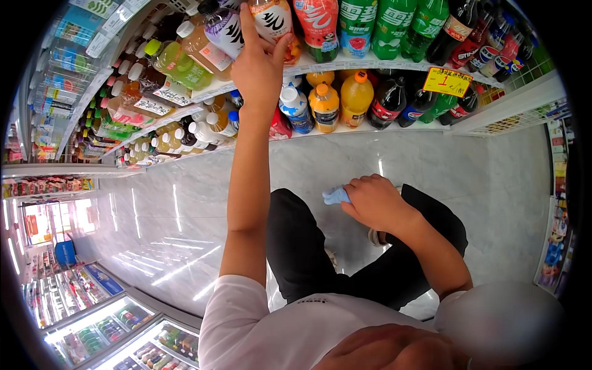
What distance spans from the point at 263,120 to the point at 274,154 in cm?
59.4

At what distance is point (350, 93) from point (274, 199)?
37.0 centimetres

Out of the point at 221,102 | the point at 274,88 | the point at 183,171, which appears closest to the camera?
the point at 274,88

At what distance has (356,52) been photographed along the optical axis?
0.908ft

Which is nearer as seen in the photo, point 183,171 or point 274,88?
point 274,88

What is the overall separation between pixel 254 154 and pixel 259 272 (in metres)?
0.197

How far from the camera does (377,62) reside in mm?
289

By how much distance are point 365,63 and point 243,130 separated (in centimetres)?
27.4

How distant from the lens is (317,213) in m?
0.851

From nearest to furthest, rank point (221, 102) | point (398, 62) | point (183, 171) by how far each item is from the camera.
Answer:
point (398, 62) < point (221, 102) < point (183, 171)

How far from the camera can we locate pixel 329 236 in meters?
0.834

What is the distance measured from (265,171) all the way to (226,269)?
183 millimetres

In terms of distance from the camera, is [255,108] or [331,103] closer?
[255,108]

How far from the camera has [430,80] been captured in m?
0.297

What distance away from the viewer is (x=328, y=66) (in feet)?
1.052

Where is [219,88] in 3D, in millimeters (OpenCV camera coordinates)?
(-160, -222, 364)

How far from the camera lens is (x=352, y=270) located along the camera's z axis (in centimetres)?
79.1

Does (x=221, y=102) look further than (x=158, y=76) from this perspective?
Yes

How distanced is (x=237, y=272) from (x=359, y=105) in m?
0.519

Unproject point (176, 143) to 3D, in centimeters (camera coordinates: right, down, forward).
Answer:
(-48.1, -18.1, 67.5)

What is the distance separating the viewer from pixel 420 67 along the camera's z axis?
0.895 feet

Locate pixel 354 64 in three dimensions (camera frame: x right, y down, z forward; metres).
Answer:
(0.127, -0.245, 0.306)

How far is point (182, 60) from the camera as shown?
0.256m
